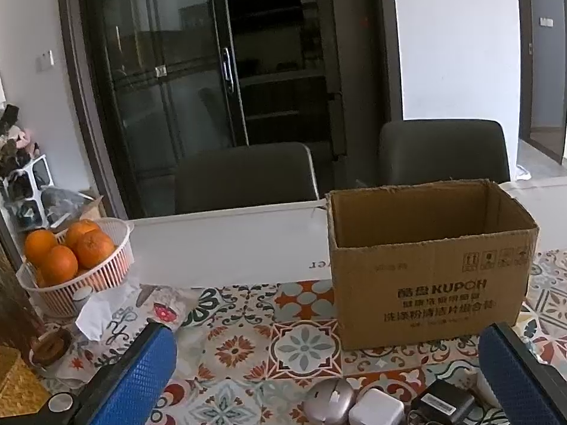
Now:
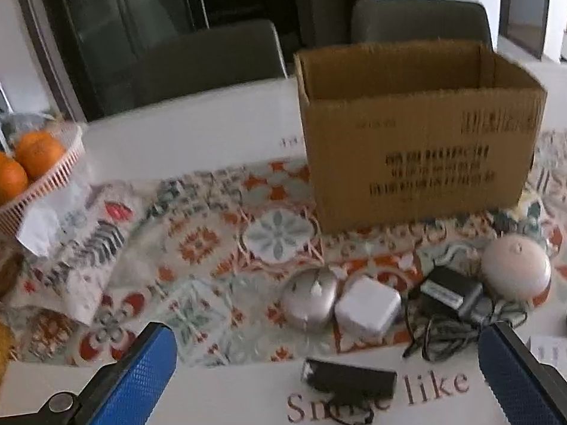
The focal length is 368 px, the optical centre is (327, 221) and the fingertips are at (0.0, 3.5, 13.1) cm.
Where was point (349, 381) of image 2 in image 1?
out of view
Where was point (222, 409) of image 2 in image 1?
out of view
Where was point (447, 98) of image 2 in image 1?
[451, 243]
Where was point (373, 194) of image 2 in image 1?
[387, 320]
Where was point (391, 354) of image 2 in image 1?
out of view
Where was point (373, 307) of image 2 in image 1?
[380, 413]
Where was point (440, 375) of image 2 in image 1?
out of view
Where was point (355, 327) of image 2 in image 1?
out of view
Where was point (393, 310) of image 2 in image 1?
[397, 416]
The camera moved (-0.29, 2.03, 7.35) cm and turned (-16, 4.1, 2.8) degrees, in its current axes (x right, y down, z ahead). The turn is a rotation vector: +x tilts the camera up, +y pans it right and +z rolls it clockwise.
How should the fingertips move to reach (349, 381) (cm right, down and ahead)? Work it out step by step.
Same point in image 1: out of view, so can't triangulate
Depth ≈ 25.2 cm
Right of the camera ≈ 1.6 cm
Down from the camera ≈ 11.8 cm
From the fingertips = (right, down, depth) − fingertips = (1.6, 11.8, 25.2) − (0.0, 3.5, 13.1) = (1.6, 8.3, 12.1) cm
Between the fingers? no
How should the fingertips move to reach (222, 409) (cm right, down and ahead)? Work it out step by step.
Same point in image 1: out of view, so can't triangulate
Depth ≈ 26.7 cm
Right of the camera ≈ -8.7 cm
Down from the camera ≈ 15.5 cm
From the fingertips = (right, down, depth) − fingertips = (-8.7, 15.5, 26.7) − (0.0, 3.5, 13.1) = (-8.7, 12.0, 13.6) cm
Between the fingers? no
